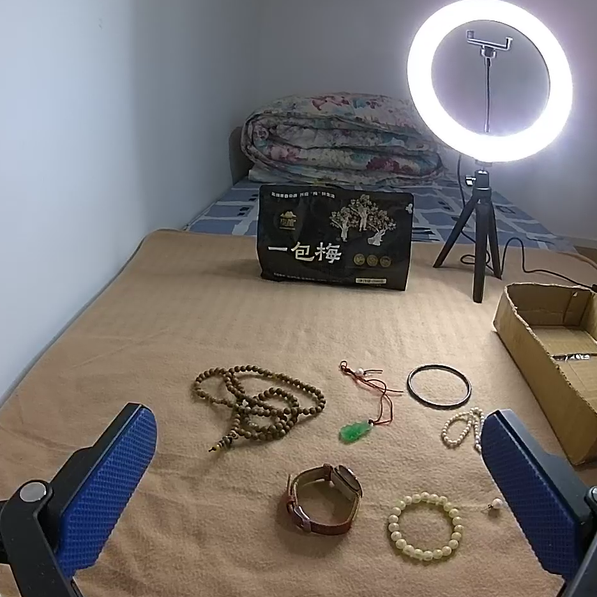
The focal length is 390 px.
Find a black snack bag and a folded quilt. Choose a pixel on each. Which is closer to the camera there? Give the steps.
Black snack bag: at (335, 235), depth: about 58.9 cm
Folded quilt: at (345, 137), depth: about 125.9 cm
Comparison: 58.9 < 125.9
Answer: black snack bag
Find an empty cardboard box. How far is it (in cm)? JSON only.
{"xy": [536, 386], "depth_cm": 37.0}
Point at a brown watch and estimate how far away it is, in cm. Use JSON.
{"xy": [324, 498], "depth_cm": 28.2}
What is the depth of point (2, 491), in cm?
23.6
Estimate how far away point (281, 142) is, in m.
1.260
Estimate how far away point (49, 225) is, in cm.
43.7
